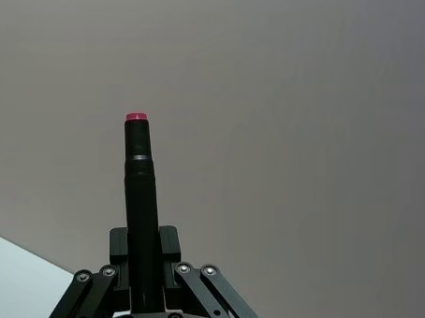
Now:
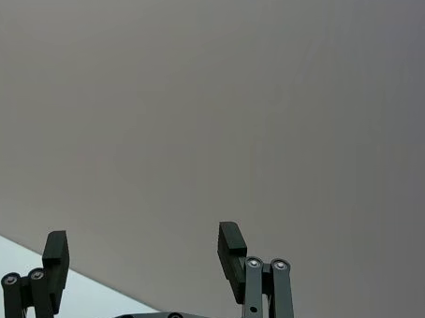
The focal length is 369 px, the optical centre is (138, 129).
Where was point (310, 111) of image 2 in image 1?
[240, 146]
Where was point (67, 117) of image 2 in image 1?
[35, 140]
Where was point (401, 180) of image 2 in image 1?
[308, 205]
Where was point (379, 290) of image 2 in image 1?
[291, 293]
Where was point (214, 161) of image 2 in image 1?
[163, 184]
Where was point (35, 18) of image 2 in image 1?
[6, 48]
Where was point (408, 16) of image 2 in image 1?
[314, 74]
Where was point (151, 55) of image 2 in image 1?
[111, 90]
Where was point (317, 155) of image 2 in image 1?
[246, 182]
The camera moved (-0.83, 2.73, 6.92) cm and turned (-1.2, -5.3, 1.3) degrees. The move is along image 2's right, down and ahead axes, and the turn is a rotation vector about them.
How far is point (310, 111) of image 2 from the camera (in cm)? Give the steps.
Same point in image 1: (240, 146)
Lens distortion: small
Corrected for the turn = (240, 146) rotated by (1.2, 5.3, -1.3) degrees = (278, 136)
Parallax in x = 278 - 310 = -32 px
Pixels from centre = 278 - 138 = 140 px
Depth = (focal length * move right - pixels from centre * move ahead) / parallax = (369 * (-0.83) - 140 * 6.92) / (-32) = (-306.27 - 968.8) / (-32) = -1275.07 / (-32) = 39.8 cm
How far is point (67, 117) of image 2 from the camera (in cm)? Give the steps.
Same point in image 1: (35, 140)
Lens distortion: small
Corrected for the turn = (35, 140) rotated by (1.2, 5.3, -1.3) degrees = (71, 134)
Parallax in y = 134 - 117 = 17 px
Pixels from centre = 134 - 129 = 5 px
Depth = (focal length * move down - pixels from centre * move ahead) / parallax = (369 * 2.73 - 5 * 6.92) / 17 = (1007.37 - 34.6) / 17 = 972.77 / 17 = 57.2 cm
